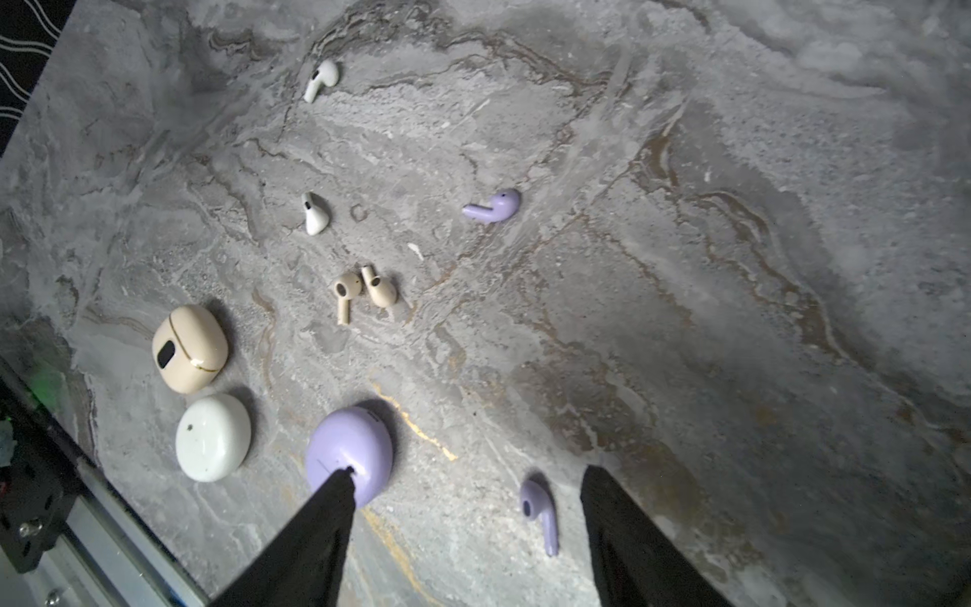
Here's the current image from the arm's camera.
- If one person said the lavender earbud at (534, 498) is left of the white earbud at (325, 77) and another said the white earbud at (325, 77) is left of the lavender earbud at (534, 498), which claim would be wrong, the first claim or the second claim?
- the first claim
- In top-left-origin pixel coordinates, would checking whether the y of the lavender earbud at (534, 498) is below the y of the white earbud at (325, 77) numerically return true?
- no
- Reading this photo left to right like a line of text, which comes first, the lavender earbud at (534, 498) or the white earbud at (325, 77)?
- the white earbud
